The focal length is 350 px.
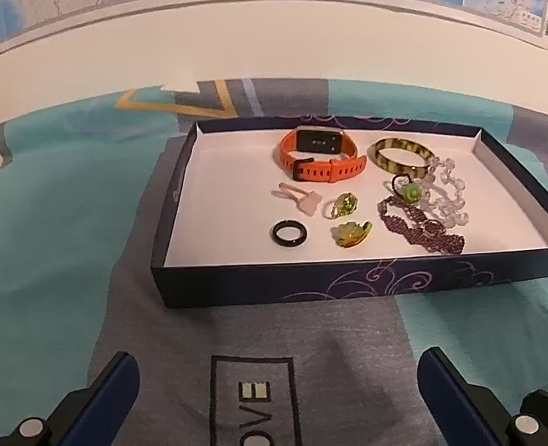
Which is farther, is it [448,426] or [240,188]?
[240,188]

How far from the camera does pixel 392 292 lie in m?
0.185

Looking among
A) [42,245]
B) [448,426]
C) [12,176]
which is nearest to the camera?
[448,426]

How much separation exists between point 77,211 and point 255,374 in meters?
0.201

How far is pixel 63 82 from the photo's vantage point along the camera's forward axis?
0.356 metres

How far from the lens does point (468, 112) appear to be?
0.367 metres

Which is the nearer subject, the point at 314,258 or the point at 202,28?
the point at 314,258

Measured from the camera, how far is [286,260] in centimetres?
20.8

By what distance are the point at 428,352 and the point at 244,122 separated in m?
0.261

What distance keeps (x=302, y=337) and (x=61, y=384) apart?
12.9 centimetres

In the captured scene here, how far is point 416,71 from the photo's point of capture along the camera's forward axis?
361 millimetres

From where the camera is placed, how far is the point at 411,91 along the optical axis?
36.6 cm

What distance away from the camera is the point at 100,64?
35.0 cm

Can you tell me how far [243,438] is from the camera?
0.127 meters

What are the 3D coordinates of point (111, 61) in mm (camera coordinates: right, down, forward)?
(-191, -195, 349)

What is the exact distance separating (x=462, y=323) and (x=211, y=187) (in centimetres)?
19.8

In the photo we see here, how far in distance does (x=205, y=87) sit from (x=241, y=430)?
33.9 cm

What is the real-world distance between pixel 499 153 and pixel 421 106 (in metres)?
0.113

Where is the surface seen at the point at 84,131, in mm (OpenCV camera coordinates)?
(-229, -116, 369)

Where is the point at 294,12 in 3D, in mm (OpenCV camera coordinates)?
(21, -229, 327)

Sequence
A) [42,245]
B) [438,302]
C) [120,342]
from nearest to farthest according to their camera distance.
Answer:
[120,342], [438,302], [42,245]

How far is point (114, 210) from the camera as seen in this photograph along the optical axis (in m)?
0.251

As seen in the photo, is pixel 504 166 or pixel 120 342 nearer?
pixel 120 342
